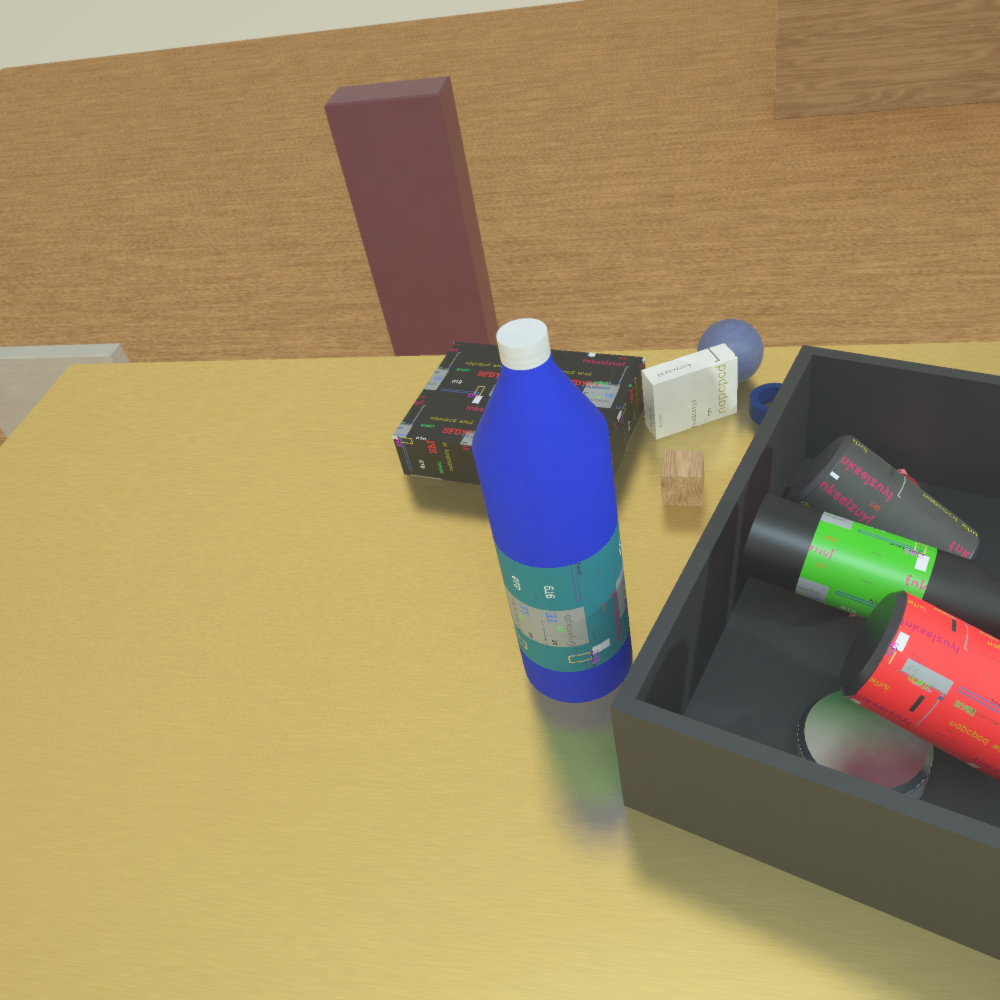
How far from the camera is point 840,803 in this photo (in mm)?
526

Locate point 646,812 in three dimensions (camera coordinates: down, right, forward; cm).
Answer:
(21.6, 10.1, 65.2)

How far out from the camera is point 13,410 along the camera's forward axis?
2161 millimetres

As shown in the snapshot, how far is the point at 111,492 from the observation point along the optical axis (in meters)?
1.020

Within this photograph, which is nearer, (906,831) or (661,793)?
(906,831)

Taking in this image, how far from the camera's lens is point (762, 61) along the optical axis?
3822 mm

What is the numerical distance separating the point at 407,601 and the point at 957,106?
3266 millimetres

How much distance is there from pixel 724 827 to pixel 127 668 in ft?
1.724

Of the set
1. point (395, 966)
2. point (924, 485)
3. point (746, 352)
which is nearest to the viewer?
point (395, 966)

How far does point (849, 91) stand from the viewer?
3.291 metres

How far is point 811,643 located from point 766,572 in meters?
0.117

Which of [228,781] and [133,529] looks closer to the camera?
[228,781]

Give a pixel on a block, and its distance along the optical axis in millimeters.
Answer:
(682, 477), 842 millimeters

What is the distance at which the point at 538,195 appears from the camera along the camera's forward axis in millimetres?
3276

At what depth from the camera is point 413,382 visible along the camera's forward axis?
3.537 feet

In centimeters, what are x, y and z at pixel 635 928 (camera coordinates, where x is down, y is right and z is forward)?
(27.2, 8.6, 60.0)

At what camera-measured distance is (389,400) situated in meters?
1.060

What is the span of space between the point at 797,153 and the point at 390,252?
1.657m

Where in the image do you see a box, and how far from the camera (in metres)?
[690, 390], 0.910 metres
